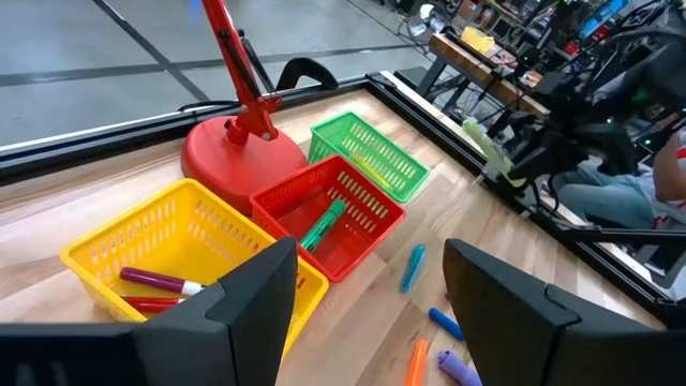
which farther the spot at (x=104, y=46) or the yellow bin at (x=161, y=232) ... the spot at (x=104, y=46)
which farther the spot at (x=288, y=209) or the spot at (x=226, y=288) ... the spot at (x=288, y=209)
which farther the spot at (x=421, y=41) or the spot at (x=91, y=312) ... the spot at (x=421, y=41)
which farther the spot at (x=602, y=113) or the spot at (x=615, y=240) ... the spot at (x=615, y=240)
dist the yellow bin at (x=161, y=232) to the spot at (x=104, y=46) ... 2163 mm
straight-line distance the spot at (x=615, y=240) to the spot at (x=602, y=113) ... 303 mm
